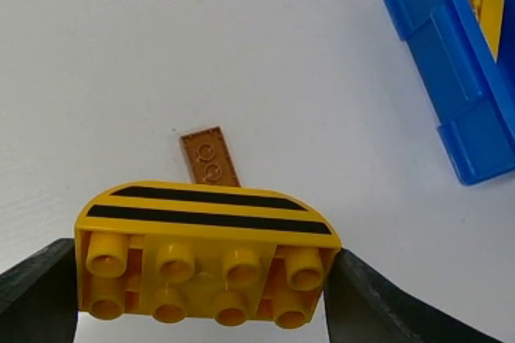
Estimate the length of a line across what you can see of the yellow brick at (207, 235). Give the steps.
Real size ≈ 3.4 cm
Edges: (203, 318), (210, 185)
Apparent size = sqrt((210 - 203)^2 + (318 - 185)^2) = 133 px
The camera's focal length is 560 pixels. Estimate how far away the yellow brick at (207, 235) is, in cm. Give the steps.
Depth = focal length * real size / apparent size = 560 * 3.4 / 133 = 14.3 cm
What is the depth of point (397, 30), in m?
0.473
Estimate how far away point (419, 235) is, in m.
0.440
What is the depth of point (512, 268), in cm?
45.1
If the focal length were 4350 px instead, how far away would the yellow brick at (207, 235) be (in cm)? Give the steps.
Depth = focal length * real size / apparent size = 4350 * 3.4 / 133 = 111.2 cm
